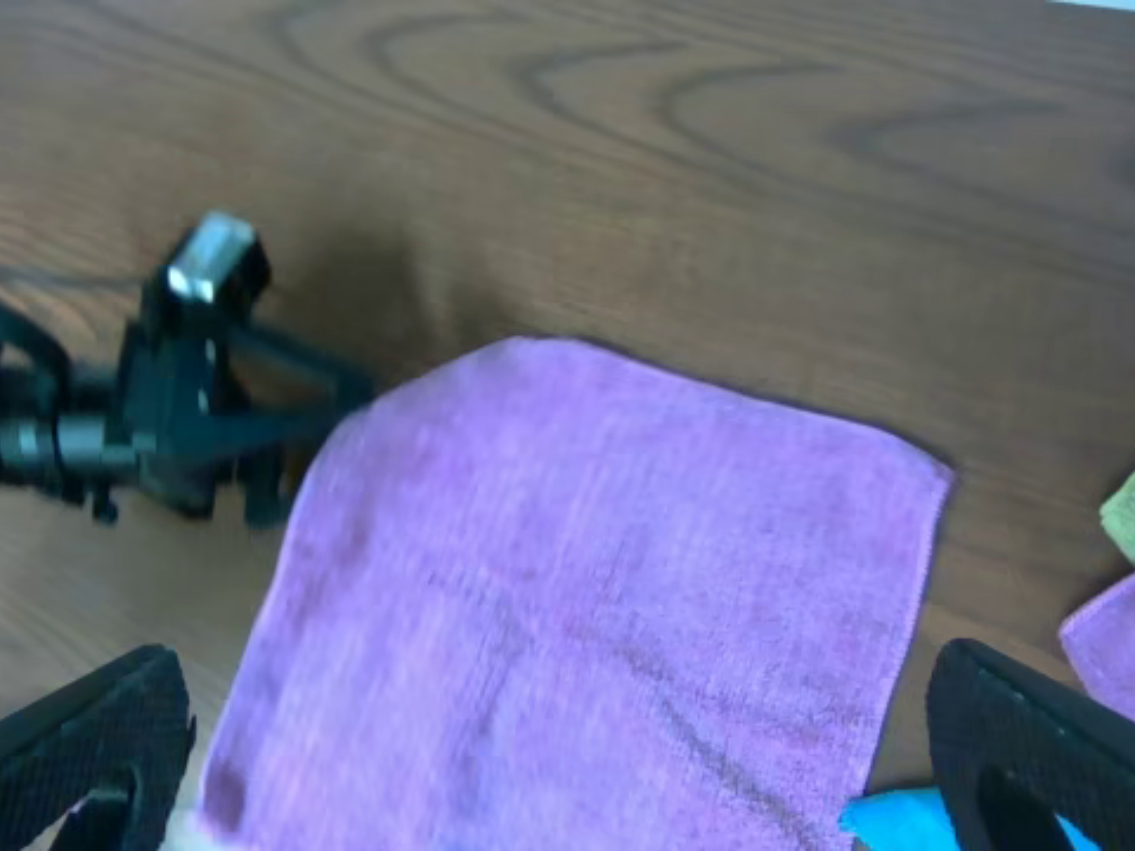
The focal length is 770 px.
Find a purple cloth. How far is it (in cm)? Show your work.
Pixel: (582, 637)
Edges: (282, 557), (879, 731)
Span in the image = sqrt((879 - 282)^2 + (731 - 557)^2) = 622 px
True span ≈ 30.3 cm
Distance = focal length * true span / span in the image = 770 * 30.3 / 622 = 37.5 cm
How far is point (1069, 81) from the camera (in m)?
0.397
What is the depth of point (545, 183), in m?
0.447
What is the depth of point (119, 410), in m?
0.295
